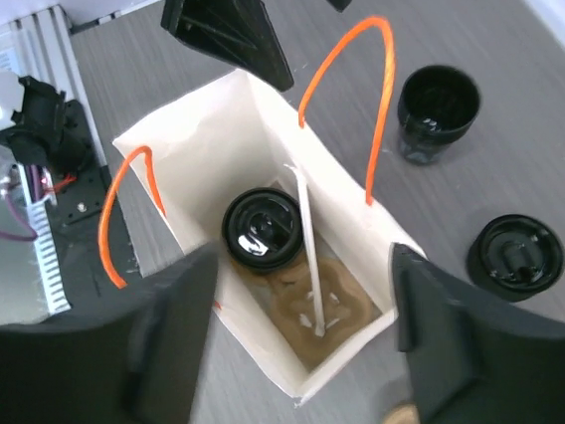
Is the small round black disposable cup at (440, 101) skinnier than 0.05 meters?
[a] Yes [b] No
Answer:
[b] No
Compared to the black lid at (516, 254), which way vertically is the small round black disposable cup in the image, down or up?
[a] down [b] up
Answer:
[b] up
